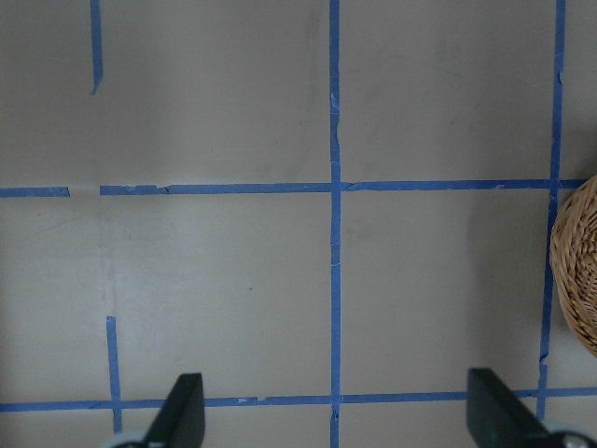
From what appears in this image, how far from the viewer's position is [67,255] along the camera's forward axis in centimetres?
46.3

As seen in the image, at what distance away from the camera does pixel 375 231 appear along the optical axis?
46.8 cm

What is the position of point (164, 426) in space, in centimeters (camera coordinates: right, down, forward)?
(-3.5, 5.3, 11.3)

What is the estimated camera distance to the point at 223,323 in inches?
18.76

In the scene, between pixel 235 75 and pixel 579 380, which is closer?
pixel 235 75

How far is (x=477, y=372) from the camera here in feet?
0.46

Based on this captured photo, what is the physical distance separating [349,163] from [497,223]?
0.17 meters

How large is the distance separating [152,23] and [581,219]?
455mm

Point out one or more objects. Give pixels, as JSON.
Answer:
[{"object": "basket", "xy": [578, 271]}]

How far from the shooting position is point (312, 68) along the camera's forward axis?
1.459 feet

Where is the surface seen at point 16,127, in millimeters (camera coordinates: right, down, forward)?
(-293, -101, 445)

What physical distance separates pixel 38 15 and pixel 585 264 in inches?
24.37

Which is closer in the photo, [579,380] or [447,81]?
[447,81]

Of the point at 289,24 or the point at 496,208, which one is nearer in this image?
the point at 289,24

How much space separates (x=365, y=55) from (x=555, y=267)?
281 millimetres

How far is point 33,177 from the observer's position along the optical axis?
0.45 m

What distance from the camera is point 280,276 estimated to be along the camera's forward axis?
0.47 m

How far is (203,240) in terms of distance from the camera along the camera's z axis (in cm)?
46.4
